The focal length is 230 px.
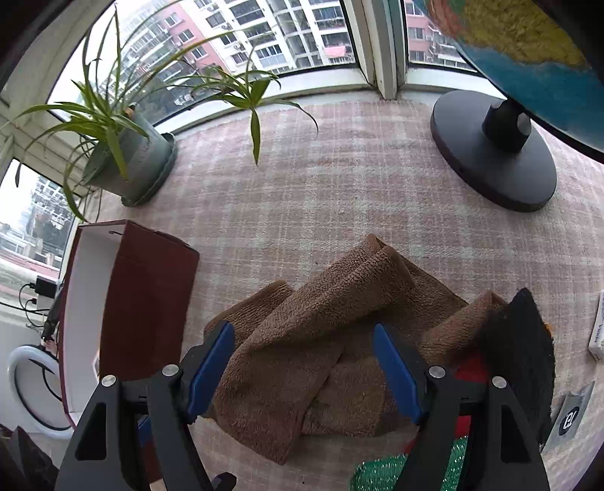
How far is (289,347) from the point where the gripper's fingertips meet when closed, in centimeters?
2.7

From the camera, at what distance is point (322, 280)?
5.61 inches

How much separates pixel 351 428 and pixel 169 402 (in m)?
0.116

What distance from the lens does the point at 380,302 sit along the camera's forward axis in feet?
0.450

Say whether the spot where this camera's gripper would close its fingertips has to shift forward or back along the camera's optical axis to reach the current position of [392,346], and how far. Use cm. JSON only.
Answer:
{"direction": "back", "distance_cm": 4.0}

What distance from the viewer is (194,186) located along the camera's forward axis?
0.916ft

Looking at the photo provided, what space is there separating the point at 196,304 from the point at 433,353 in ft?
0.727

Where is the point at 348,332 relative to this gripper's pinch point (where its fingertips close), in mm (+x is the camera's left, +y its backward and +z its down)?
(-31, -28, 13)

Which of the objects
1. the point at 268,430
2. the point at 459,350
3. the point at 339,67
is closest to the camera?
the point at 459,350

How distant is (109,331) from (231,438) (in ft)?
0.511

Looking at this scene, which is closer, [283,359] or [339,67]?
[283,359]

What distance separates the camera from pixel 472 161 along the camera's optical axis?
165mm

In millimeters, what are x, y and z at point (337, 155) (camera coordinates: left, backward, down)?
(-36, -225, -112)

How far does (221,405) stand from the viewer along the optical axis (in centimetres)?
14.1

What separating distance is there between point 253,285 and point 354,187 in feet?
0.437

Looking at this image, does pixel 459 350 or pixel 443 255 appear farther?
pixel 443 255

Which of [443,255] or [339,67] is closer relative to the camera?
[443,255]

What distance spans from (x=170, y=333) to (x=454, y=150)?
341mm

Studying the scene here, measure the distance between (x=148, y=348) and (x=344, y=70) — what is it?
40.9cm

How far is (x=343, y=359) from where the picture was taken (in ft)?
0.503

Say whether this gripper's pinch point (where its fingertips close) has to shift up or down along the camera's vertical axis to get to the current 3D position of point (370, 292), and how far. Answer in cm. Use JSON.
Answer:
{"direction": "up", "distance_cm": 1.9}

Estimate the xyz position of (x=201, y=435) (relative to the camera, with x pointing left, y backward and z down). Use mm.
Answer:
(113, -188, 192)

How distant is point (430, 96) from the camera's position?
21.1cm

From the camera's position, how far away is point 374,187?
0.204 metres

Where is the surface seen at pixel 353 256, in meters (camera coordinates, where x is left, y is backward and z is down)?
(-0.031, -0.140, -0.004)

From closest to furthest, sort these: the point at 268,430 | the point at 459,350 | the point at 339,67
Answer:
1. the point at 459,350
2. the point at 268,430
3. the point at 339,67

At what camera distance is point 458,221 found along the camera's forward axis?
0.565 feet
